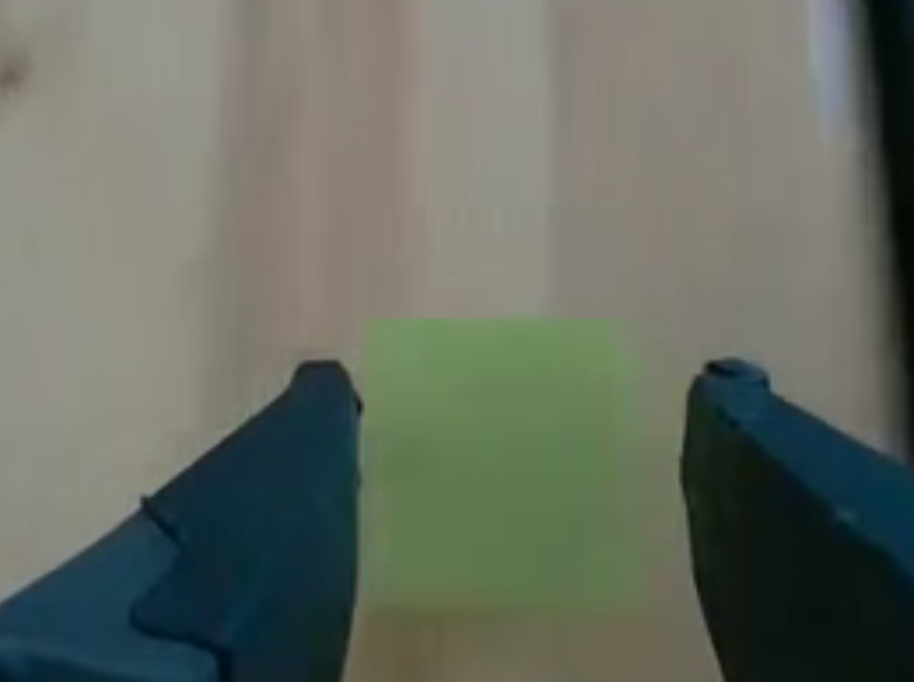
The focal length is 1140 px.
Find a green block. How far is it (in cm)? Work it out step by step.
Position in the image: (499, 424)
Endpoints: (499, 318), (504, 608)
Apparent span = √((504 − 499)² + (608 − 318)²) = 290 px
True span ≈ 3.1 cm
Depth = focal length × true span ÷ apparent span = 1140 × 3.1 ÷ 290 = 12.2 cm
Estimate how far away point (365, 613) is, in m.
0.142
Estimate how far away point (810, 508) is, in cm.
7.6
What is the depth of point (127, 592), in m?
0.064
